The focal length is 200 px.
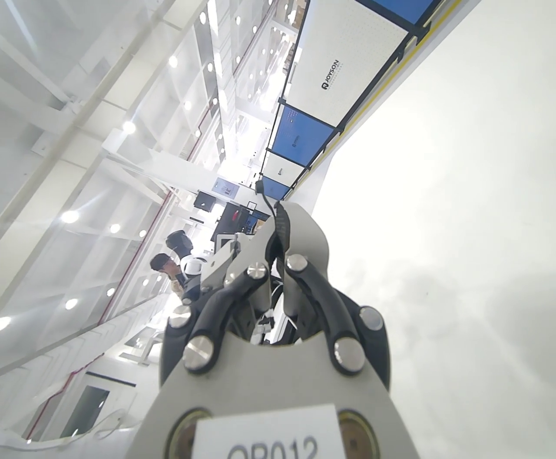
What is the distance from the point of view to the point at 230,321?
0.07 meters

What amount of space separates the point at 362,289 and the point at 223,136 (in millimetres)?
6170

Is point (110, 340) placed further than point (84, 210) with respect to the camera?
Yes

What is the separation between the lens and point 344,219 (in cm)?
43.2

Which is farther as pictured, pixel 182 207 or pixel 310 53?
pixel 182 207

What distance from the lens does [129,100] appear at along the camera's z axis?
3.17m

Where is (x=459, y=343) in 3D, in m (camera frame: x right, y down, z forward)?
(0.136, 0.102, 0.155)

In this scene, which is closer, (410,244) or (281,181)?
(410,244)

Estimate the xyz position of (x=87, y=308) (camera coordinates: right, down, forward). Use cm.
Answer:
(-421.6, 192.8, 401.7)

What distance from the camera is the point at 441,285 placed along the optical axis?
0.608 ft

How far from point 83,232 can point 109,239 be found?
644mm

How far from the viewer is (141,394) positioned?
4.01 m

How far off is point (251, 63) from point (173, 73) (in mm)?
2226

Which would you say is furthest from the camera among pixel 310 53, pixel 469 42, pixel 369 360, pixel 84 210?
pixel 84 210

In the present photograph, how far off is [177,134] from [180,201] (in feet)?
5.29

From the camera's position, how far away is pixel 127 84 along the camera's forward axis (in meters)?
3.18

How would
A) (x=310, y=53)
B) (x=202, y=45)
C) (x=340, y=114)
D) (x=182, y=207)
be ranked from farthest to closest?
1. (x=182, y=207)
2. (x=202, y=45)
3. (x=340, y=114)
4. (x=310, y=53)

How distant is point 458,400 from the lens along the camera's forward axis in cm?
14.0

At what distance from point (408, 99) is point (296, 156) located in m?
3.37

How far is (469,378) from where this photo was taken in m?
0.14

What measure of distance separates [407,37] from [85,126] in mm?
4379

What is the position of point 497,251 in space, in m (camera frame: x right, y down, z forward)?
(0.166, 0.028, 0.155)

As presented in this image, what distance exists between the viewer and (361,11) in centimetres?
166.7
